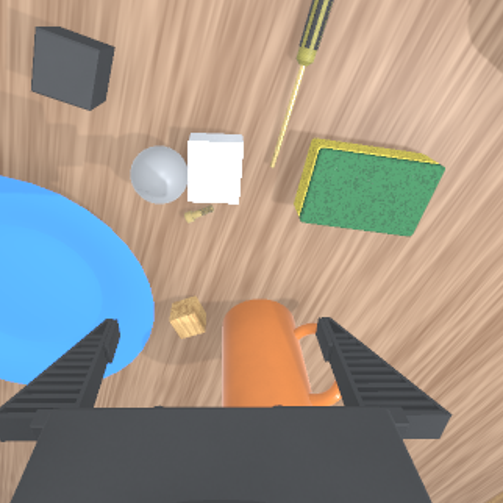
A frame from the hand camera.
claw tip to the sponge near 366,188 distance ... 156 mm.
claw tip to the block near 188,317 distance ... 170 mm.
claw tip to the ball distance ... 117 mm.
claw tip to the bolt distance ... 141 mm.
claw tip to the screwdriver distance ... 182 mm.
